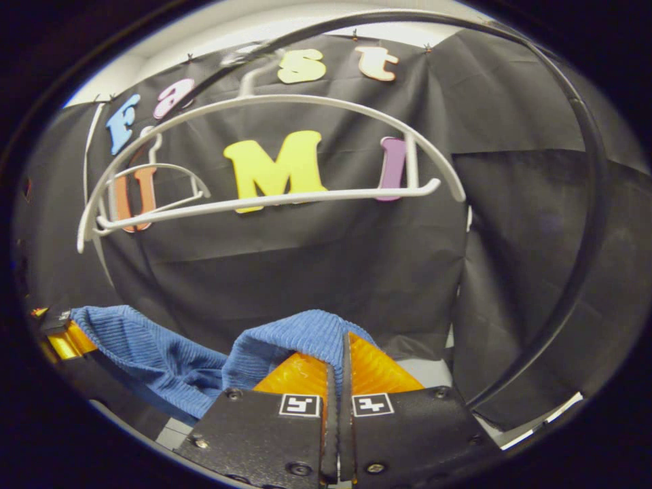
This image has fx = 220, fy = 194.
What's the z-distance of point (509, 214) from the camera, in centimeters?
45.9
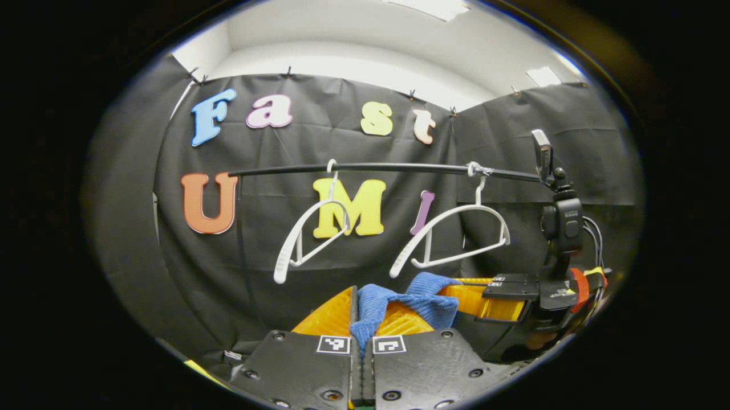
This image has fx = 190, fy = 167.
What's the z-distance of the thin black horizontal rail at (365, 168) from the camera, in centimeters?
30.9
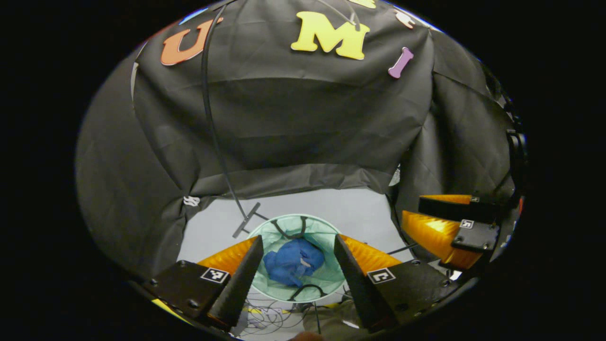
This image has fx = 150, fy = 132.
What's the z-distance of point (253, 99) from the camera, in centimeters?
49.5
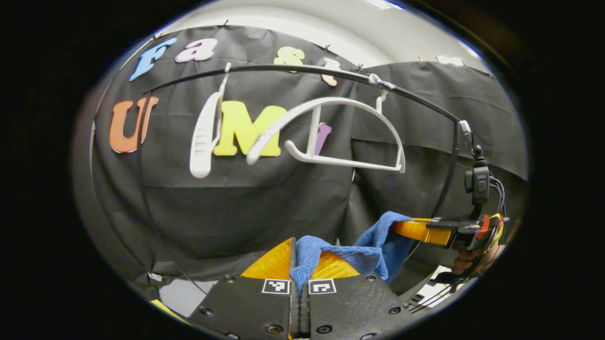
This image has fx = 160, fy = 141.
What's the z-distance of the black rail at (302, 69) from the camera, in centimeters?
18.8
